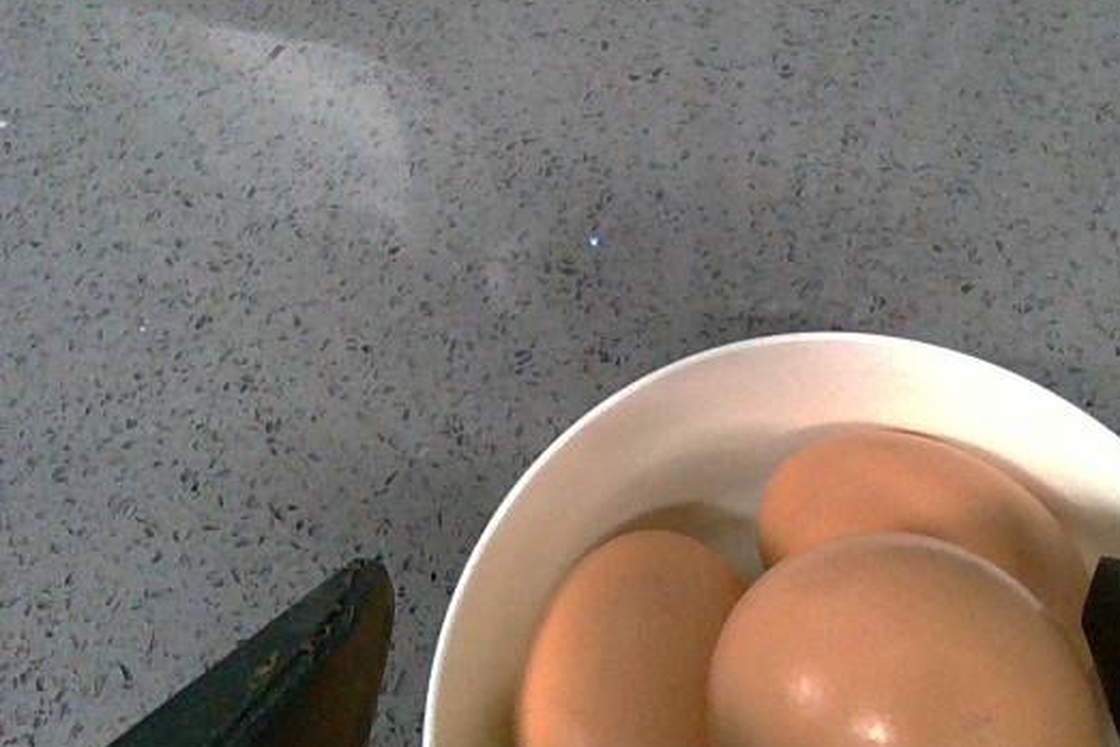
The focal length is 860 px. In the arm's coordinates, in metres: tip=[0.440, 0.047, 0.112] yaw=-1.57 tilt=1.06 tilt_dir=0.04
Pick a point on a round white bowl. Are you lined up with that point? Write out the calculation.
Round white bowl: at (679, 451)
Where the gripper would land if it went straight down: (720, 586)
Error right in the image ≈ -0.006 m
Error up in the image ≈ 0.032 m
Image right, in the arm's axes = (cos(yaw), sin(yaw)) = (cos(-1.57), sin(-1.57)) = (0.001, -1.000)
Image up, in the arm's axes = (-sin(yaw), cos(yaw)) = (1.000, 0.001)
Move = error right × image right + error up × image up = -0.006 × (0.001, -1.000) + 0.032 × (1.000, 0.001) = (0.032, 0.006) m
New position = tip + move = (0.440, 0.047) + (0.032, 0.006) = (0.472, 0.053) m
Distance to move = √(0.032² + 0.006²) = 0.033 m
Lined up (within 0.02 m)? 0.033 ≥ 0.02, so no
